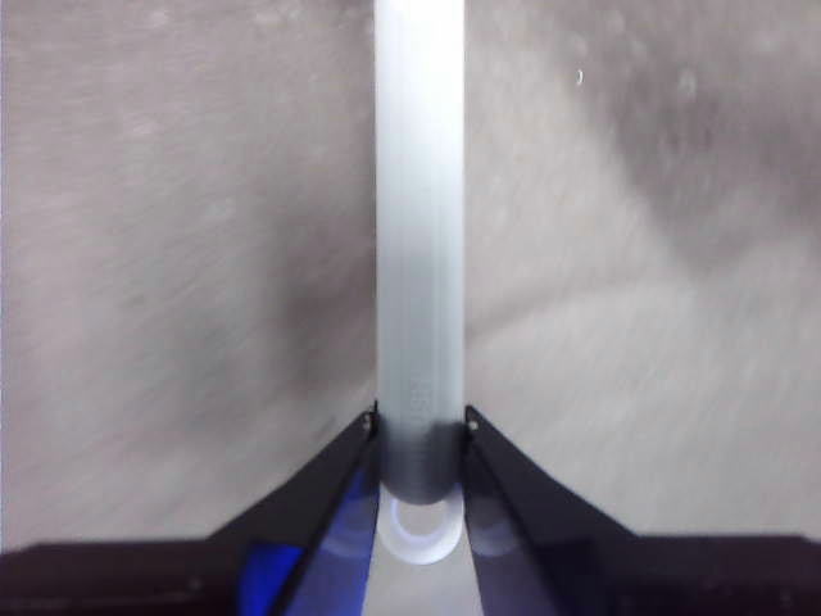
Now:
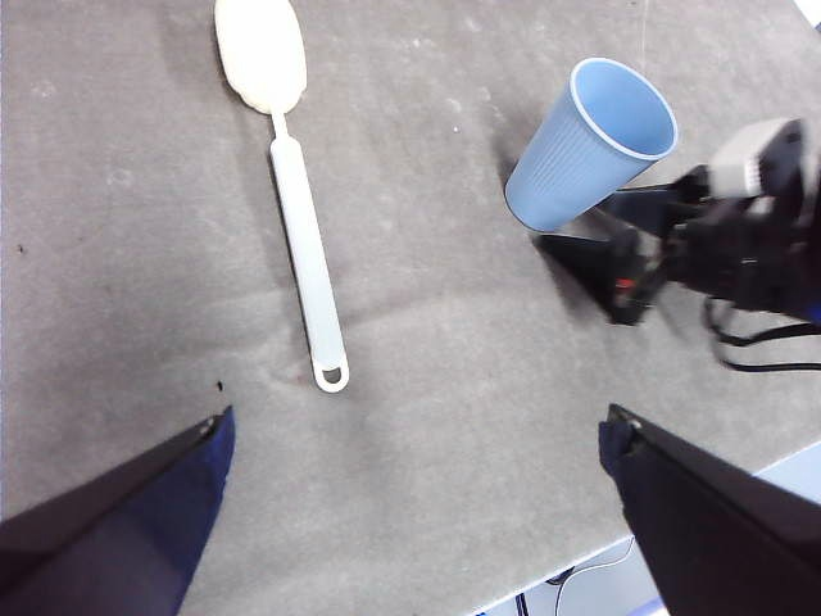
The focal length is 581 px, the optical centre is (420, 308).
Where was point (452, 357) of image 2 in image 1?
[582, 374]
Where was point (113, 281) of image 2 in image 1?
[222, 328]
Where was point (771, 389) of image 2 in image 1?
out of view
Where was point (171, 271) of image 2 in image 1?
[275, 310]
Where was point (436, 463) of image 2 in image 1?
hidden
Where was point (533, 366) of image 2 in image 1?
[687, 376]
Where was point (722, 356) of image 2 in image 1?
out of view
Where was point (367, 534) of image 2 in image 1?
hidden
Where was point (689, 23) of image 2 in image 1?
out of view
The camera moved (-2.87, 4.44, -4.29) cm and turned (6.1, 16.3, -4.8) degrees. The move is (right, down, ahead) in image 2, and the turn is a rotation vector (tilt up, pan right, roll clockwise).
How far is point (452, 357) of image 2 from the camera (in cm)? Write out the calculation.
Same point in image 1: (582, 374)
Lens distortion: small
With the camera's turn undone = (582, 374) rotated by (-6.1, -16.3, 4.8) degrees = (406, 441)
Parallax in y = 441 - 357 = 84 px
Pixels from centre = 441 - 308 = 133 px
Depth = (focal length * move down - pixels from centre * move ahead) / parallax = (581 * 4.44 - 133 * (-4.29)) / 84 = (2579.64 - (-570.57)) / 84 = 3150.21 / 84 = 37.5 cm
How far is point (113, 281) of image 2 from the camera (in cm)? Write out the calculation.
Same point in image 1: (222, 328)
Lens distortion: small
With the camera's turn undone = (222, 328) rotated by (-6.1, -16.3, 4.8) degrees = (4, 372)
Parallax in x = 4 - 113 = -109 px
Pixels from centre = 4 - 420 = -416 px
Depth = (focal length * move right - pixels from centre * move ahead) / parallax = (581 * (-2.87) - (-416) * (-4.29)) / (-109) = (-1667.47 - 1784.64) / (-109) = -3452.11 / (-109) = 31.7 cm
